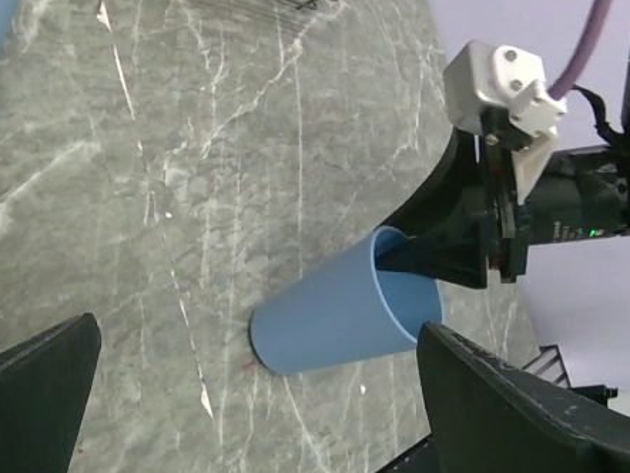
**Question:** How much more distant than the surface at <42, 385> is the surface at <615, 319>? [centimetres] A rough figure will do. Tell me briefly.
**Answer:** 71 cm farther.

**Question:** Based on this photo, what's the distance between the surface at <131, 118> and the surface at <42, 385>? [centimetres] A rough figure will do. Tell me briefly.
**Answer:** It's about 34 cm.

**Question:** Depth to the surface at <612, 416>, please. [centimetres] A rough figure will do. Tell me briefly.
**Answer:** Approximately 8 cm.

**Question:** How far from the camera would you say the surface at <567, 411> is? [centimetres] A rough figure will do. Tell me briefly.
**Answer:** About 9 cm from the camera.

